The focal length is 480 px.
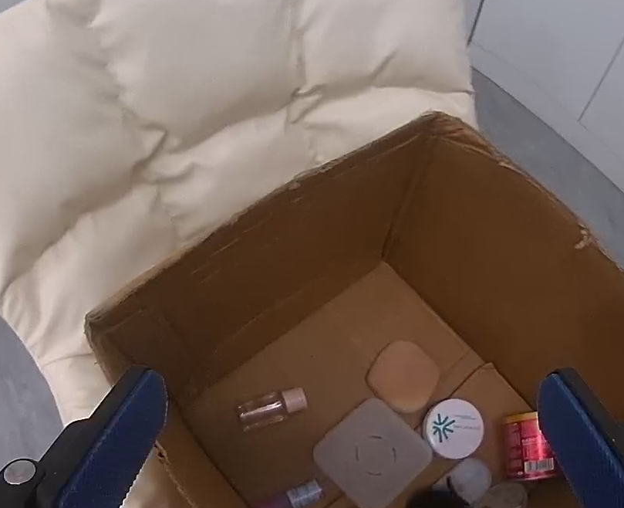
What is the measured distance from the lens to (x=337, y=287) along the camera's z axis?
0.466m

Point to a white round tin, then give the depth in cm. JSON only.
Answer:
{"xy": [454, 427], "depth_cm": 39.3}

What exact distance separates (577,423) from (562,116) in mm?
1340

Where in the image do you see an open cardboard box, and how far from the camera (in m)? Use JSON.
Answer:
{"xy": [515, 213], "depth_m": 0.311}

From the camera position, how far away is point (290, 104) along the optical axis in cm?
43.9

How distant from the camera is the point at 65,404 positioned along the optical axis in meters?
0.313

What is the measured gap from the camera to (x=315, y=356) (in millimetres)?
443

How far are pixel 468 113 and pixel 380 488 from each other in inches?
14.41

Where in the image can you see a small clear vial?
(272, 404)

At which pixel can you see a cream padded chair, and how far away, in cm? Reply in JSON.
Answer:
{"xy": [198, 80], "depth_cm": 36.1}

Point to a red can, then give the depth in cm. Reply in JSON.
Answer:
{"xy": [527, 445], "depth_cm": 36.1}

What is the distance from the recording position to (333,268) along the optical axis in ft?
1.431

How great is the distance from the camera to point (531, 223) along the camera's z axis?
11.90 inches

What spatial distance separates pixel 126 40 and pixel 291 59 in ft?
0.490

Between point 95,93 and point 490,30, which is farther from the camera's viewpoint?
point 490,30

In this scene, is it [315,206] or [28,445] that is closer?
[315,206]

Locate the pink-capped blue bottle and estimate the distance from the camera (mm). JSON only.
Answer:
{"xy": [292, 497], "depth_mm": 369}

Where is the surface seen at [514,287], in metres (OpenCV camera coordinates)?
(0.161, 0.028, 0.354)

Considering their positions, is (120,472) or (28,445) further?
(28,445)

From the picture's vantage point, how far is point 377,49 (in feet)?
1.312

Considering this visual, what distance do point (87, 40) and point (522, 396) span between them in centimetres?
49.6

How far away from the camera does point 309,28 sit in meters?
0.386

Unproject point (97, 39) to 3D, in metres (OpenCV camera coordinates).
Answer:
(-0.163, -0.157, 0.303)
